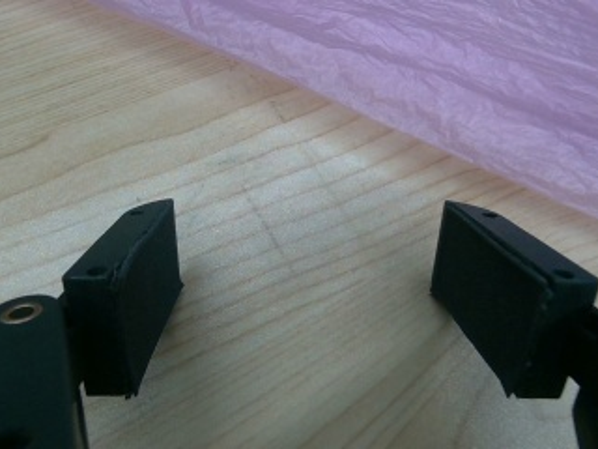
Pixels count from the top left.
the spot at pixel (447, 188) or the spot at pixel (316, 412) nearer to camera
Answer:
spot at pixel (316, 412)
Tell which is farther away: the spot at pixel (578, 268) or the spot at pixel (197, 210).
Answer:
spot at pixel (197, 210)
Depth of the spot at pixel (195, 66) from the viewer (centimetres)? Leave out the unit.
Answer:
13.9
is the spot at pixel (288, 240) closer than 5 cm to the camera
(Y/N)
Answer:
N
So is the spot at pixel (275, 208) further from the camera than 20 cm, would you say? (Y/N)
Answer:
N
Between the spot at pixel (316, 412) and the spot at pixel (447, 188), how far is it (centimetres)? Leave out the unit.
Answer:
7.4
